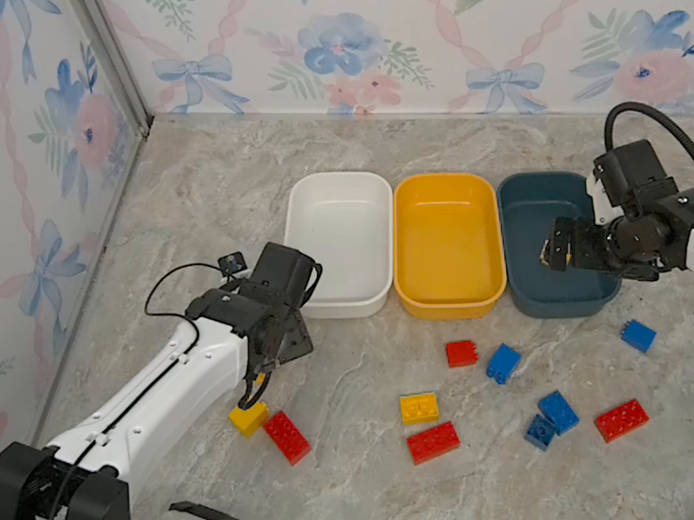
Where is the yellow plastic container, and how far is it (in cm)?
(450, 234), 106.4 cm
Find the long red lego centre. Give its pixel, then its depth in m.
(425, 447), 0.839 m
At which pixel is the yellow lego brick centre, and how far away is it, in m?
(419, 408), 0.882 m
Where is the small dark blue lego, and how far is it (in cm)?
(541, 432), 84.8 cm
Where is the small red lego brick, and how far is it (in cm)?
(460, 354), 93.7 cm
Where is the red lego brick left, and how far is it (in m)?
(285, 434), 0.845 m
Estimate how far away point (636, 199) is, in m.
0.688
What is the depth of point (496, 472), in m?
0.834
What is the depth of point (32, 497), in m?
0.454
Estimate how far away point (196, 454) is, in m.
0.850
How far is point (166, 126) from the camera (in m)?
1.233
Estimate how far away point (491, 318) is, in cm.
97.7
